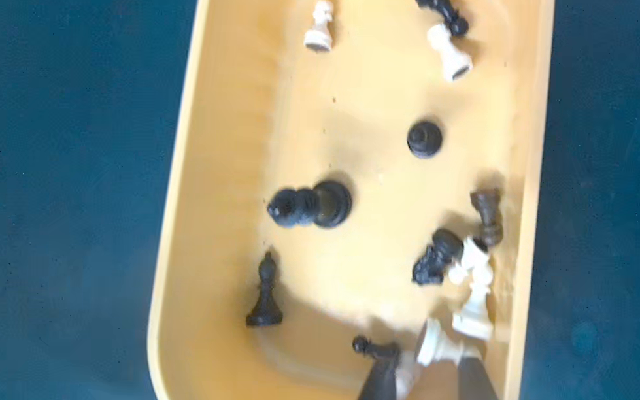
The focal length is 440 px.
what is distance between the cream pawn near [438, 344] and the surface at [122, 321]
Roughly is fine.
8 in.
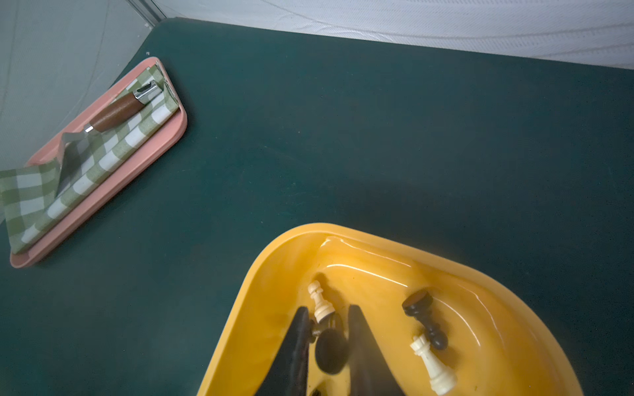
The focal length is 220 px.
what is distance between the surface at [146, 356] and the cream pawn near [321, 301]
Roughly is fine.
8 in.
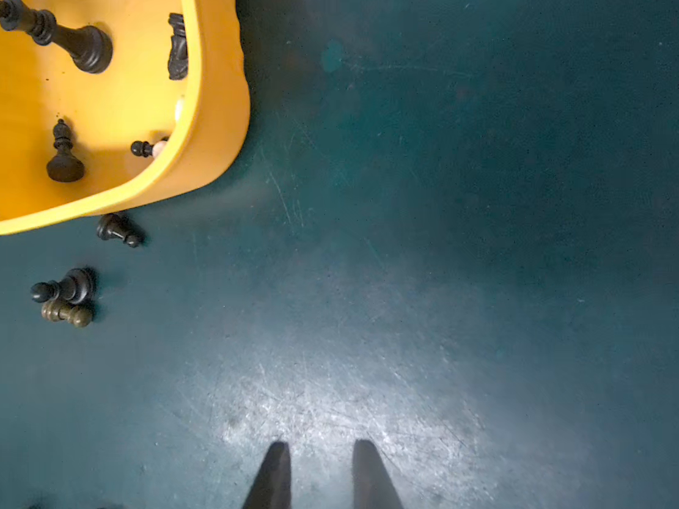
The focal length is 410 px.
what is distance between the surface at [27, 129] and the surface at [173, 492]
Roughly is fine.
9 in.
